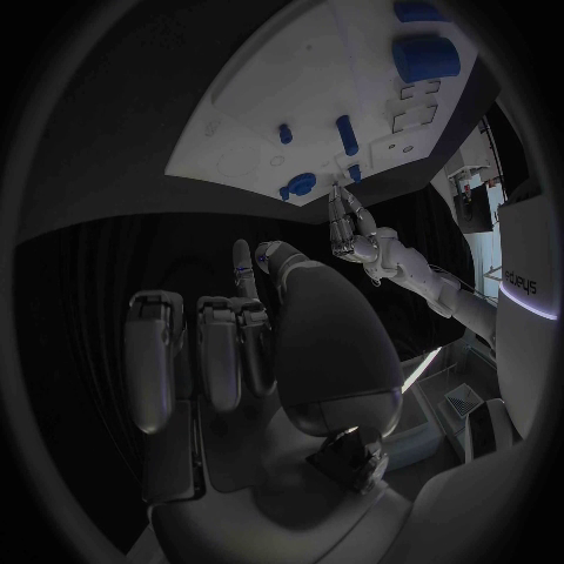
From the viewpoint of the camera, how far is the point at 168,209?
23.6 centimetres

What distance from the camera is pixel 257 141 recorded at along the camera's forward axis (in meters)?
0.170

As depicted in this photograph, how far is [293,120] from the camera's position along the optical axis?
0.439 ft

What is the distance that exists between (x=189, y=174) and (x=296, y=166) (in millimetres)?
175

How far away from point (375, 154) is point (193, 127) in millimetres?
304

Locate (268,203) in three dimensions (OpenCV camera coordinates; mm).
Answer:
(-24, -158, 386)

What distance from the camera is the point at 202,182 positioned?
0.699ft

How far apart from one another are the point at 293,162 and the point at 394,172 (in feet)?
1.091

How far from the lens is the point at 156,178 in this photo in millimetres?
158

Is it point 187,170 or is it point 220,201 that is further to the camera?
point 220,201

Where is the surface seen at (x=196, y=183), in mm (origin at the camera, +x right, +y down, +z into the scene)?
(-126, -121, 210)

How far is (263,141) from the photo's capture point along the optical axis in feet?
0.566

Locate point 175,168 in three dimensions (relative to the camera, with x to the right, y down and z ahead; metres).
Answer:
(-0.130, -0.114, 0.157)

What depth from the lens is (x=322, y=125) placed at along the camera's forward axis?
0.147m

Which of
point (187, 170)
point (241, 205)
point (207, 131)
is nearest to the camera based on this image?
point (207, 131)

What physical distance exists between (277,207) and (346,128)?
0.984 ft

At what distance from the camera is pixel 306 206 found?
48.8 cm

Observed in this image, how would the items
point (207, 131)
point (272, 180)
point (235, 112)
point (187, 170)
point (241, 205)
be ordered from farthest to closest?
point (241, 205)
point (272, 180)
point (187, 170)
point (207, 131)
point (235, 112)

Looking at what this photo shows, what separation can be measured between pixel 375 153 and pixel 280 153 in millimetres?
186

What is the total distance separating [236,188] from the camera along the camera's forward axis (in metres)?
0.269

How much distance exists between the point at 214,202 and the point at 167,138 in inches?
6.61

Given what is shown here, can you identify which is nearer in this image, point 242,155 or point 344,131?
point 344,131

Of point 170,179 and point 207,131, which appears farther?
point 170,179
